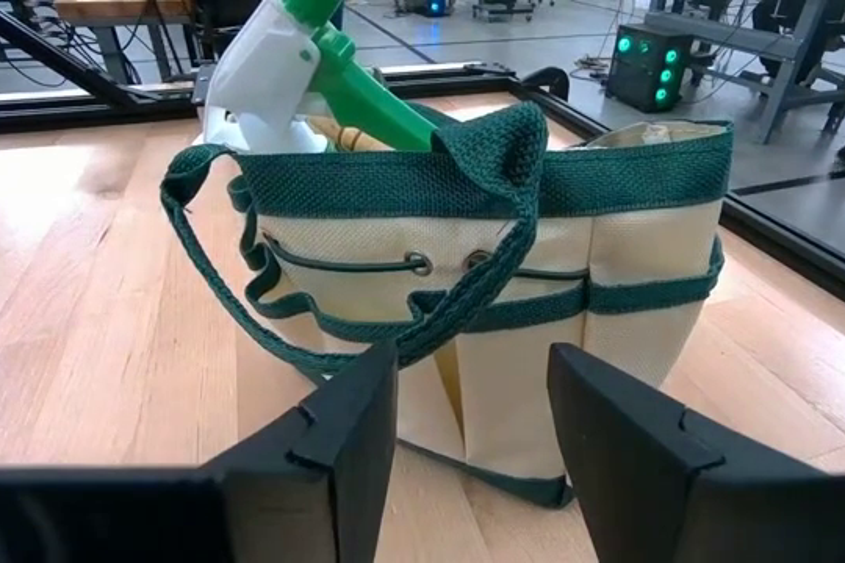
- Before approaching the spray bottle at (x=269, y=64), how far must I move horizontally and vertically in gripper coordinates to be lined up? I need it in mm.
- 62 mm left and 64 mm up
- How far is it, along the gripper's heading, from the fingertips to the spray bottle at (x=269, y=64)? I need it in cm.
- about 7.6 cm
